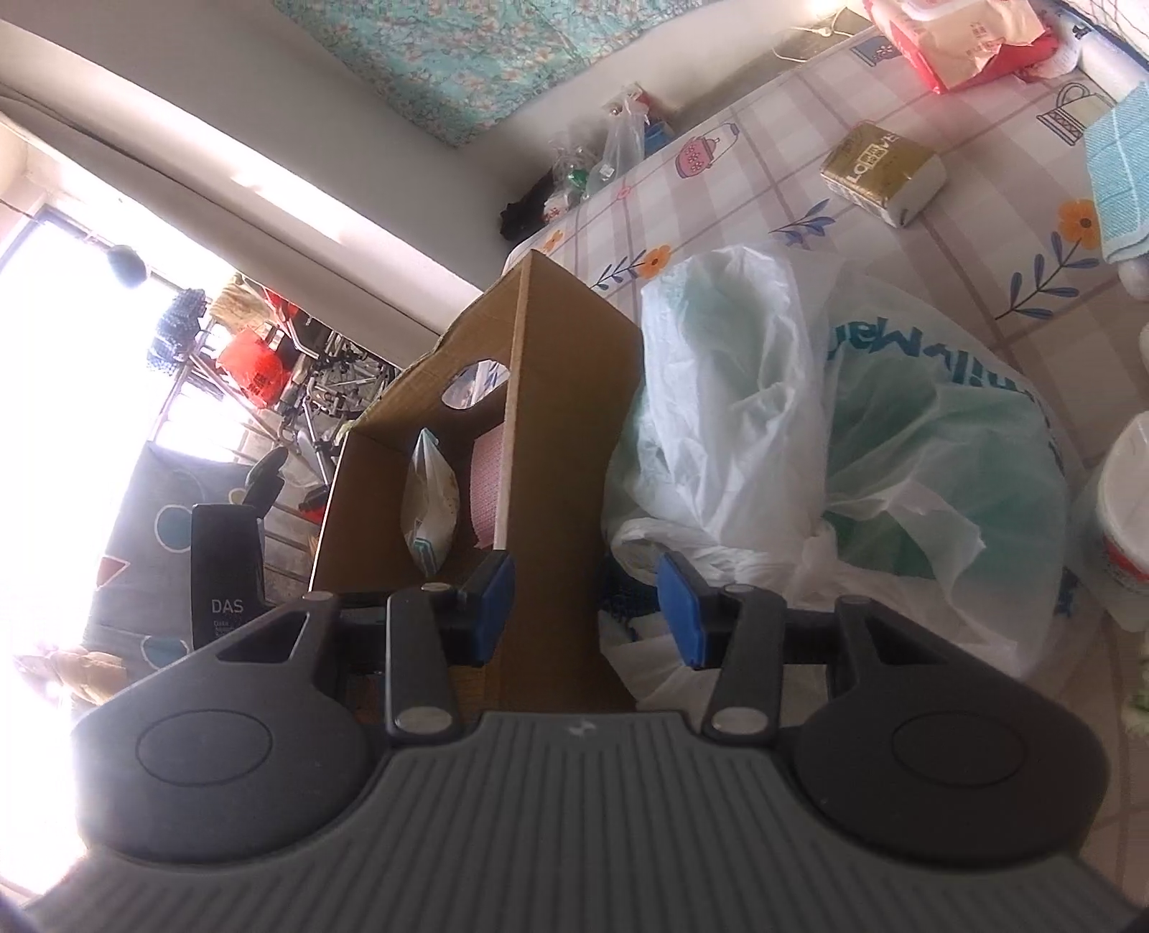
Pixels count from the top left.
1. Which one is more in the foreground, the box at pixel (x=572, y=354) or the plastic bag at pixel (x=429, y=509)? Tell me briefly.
Should be the box.
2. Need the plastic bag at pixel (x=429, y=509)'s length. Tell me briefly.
Somewhere around 0.102 m.
